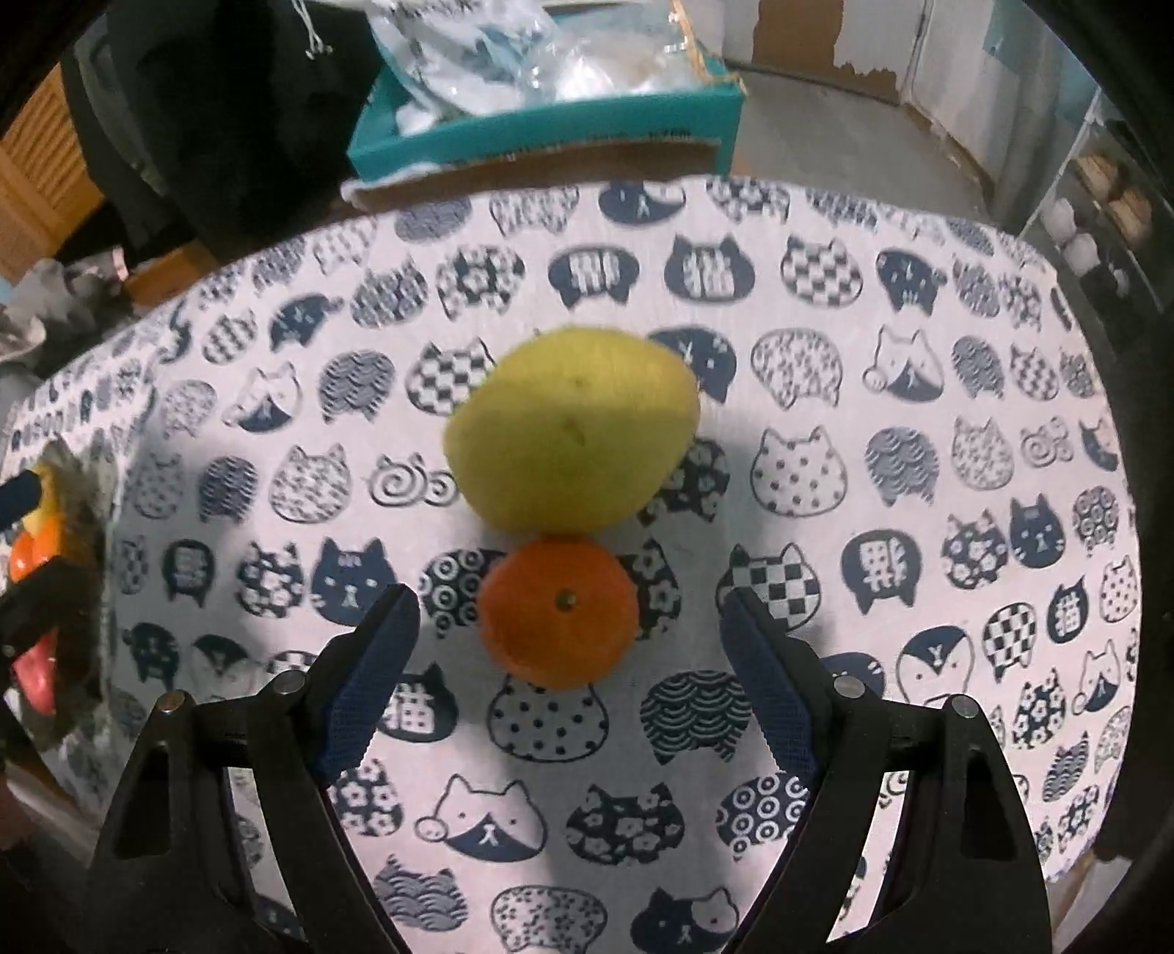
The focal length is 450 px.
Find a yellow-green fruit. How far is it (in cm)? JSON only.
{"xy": [577, 428], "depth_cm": 11.2}
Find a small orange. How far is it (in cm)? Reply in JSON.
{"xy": [556, 607], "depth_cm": 11.4}
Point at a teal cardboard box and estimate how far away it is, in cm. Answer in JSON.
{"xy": [706, 114], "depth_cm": 28.0}
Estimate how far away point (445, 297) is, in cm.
18.7
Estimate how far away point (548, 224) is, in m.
0.185
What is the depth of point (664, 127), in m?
0.293
